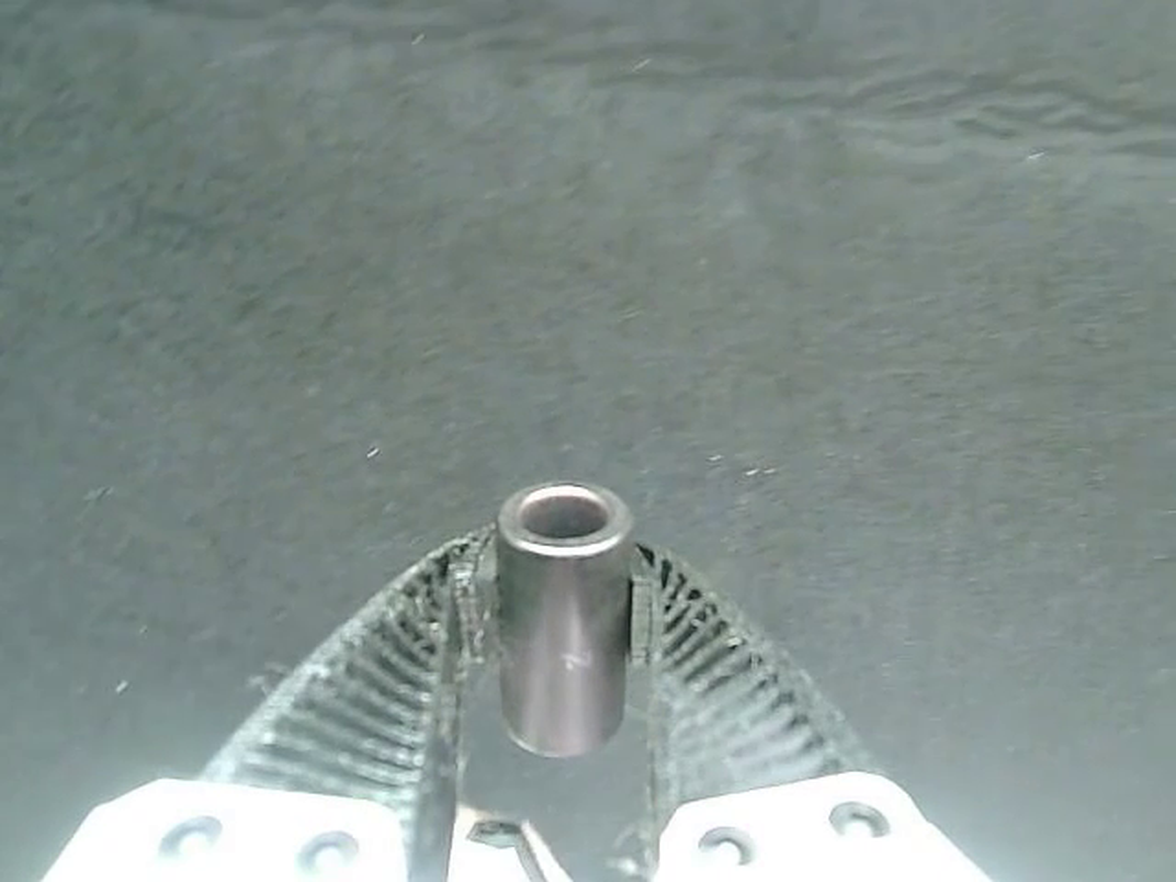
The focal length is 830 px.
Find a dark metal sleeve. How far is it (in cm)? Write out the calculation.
Pixel: (566, 616)
Edge pixels: (565, 484), (565, 756)
Size in the image = 756 − 484 = 272 px
Actual size ≈ 4.2 cm
Distance = focal length × actual size / size in the image = 830 × 4.2 / 272 = 12.8 cm
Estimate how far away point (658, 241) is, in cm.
23.9
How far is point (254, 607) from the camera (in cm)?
23.5
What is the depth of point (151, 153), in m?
0.223
